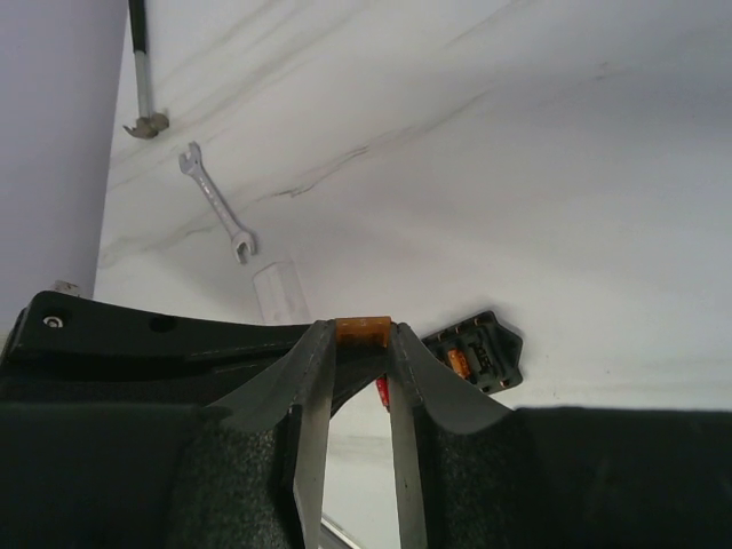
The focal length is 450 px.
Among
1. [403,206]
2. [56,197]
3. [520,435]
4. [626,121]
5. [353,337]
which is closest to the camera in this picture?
[520,435]

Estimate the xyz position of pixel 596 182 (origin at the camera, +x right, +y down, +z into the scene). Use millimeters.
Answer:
(134, -56, 264)

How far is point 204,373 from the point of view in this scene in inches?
5.79

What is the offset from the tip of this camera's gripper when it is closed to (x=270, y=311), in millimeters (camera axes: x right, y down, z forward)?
(-90, 15, 285)

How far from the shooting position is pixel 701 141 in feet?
0.769

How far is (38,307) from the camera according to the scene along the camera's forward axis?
0.471 ft

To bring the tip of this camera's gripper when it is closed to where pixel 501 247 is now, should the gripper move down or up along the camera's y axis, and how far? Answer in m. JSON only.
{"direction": "up", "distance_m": 0.038}

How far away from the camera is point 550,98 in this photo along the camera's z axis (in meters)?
0.277

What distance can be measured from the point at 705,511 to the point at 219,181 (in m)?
0.506

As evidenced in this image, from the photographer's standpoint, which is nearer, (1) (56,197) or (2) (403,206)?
(2) (403,206)

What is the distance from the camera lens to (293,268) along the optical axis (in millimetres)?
418

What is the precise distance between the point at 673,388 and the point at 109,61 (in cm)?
76.2

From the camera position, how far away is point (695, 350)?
0.783 feet

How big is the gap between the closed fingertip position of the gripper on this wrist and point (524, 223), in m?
0.184

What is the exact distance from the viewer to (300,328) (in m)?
0.159

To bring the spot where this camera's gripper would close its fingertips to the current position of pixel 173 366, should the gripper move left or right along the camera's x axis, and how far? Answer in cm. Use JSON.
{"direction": "left", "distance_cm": 5.8}

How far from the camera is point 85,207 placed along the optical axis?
66.6 cm

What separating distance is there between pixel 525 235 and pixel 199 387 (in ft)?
0.730

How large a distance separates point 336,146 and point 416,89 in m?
0.085

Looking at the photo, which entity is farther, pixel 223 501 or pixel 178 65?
pixel 178 65

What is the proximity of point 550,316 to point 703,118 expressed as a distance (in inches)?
5.25

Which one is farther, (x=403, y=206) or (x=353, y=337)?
(x=403, y=206)

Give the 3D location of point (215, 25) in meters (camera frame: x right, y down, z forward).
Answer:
(-0.166, -0.272, 0.480)

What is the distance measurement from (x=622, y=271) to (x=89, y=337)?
26.3 centimetres

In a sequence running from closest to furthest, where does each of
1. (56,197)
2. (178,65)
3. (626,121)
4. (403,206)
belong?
(626,121), (403,206), (178,65), (56,197)

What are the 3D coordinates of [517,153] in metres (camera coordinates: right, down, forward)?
(0.096, -0.080, 0.291)

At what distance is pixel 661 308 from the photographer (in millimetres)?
247
